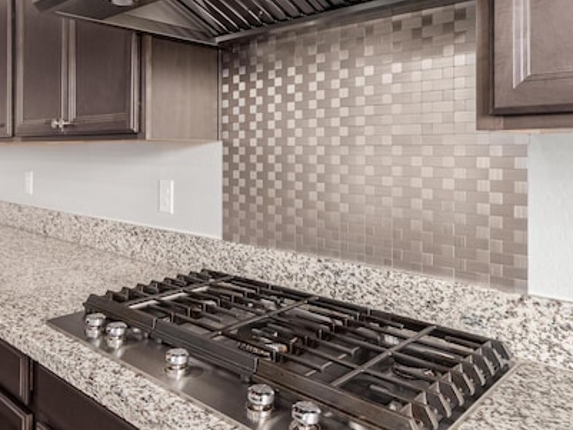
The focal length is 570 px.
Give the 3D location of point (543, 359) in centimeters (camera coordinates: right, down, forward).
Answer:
(48, 27, 111)

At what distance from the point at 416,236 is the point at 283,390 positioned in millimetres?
541

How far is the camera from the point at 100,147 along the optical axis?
88.2 inches

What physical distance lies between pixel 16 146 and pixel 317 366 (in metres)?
2.39

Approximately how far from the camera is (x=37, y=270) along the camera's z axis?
1.80m

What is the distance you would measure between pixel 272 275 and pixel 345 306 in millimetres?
306

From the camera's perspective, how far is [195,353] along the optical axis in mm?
1054

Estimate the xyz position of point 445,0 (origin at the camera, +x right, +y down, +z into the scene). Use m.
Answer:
(0.32, -0.44, 1.20)

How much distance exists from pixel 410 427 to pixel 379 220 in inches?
25.8

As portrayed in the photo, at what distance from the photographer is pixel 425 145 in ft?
4.18

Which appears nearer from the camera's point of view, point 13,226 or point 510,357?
point 510,357

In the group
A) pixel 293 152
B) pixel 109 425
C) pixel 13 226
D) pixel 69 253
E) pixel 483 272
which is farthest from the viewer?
pixel 13 226

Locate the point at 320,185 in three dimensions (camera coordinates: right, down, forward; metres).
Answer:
(0.09, -0.08, 1.47)

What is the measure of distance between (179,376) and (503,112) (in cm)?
67

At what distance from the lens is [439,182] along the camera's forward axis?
4.12 ft

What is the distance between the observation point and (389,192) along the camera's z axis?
1.34m

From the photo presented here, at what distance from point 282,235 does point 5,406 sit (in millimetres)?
814

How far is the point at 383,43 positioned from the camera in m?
1.32

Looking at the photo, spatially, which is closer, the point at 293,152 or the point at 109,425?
the point at 109,425

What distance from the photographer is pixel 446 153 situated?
48.9 inches

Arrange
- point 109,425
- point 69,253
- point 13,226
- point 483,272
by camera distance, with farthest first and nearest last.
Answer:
1. point 13,226
2. point 69,253
3. point 483,272
4. point 109,425

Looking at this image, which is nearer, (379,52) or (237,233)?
(379,52)

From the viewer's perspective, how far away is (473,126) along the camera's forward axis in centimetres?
120
